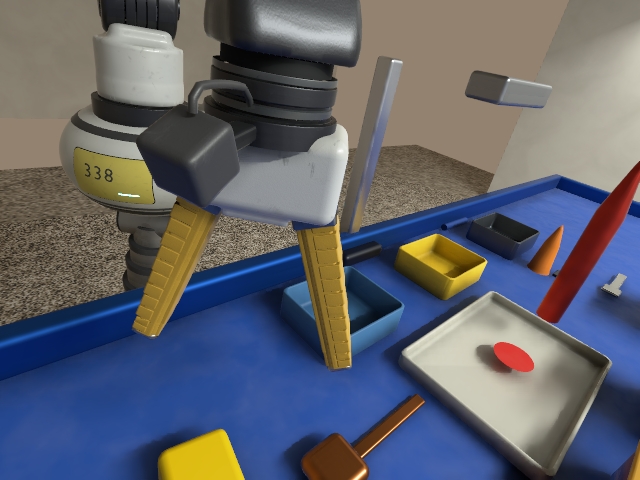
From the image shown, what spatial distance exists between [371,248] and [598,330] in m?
0.392

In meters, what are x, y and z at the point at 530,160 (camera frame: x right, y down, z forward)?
(1.989, -0.751, 3.439)

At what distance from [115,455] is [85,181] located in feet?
1.761

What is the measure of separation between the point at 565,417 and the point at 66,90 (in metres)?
4.523

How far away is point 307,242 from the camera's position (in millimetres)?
213

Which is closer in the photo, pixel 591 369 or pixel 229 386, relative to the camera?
pixel 229 386

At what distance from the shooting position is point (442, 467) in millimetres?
346

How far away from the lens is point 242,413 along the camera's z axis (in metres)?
0.357

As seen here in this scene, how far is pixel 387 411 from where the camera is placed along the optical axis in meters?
0.389

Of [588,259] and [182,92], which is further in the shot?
[182,92]

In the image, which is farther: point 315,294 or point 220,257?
point 220,257

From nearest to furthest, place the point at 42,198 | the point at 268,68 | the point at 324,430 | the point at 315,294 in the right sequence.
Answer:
1. the point at 268,68
2. the point at 315,294
3. the point at 324,430
4. the point at 42,198

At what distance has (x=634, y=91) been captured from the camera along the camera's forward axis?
2811 mm

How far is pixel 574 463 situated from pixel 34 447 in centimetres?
50.6

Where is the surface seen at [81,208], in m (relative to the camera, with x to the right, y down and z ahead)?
(-1.458, -0.193, 2.225)

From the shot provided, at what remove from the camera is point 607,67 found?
289.9cm

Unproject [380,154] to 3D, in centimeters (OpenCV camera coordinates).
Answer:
(78.7, -111.2, 473.3)

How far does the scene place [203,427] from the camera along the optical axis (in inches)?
13.31

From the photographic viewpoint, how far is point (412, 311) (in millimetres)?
551

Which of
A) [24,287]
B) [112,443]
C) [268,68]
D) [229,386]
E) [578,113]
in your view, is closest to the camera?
[268,68]

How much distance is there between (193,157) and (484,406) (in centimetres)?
43.1

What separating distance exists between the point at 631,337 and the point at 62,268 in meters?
2.062

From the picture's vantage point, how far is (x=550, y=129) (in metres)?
3.269
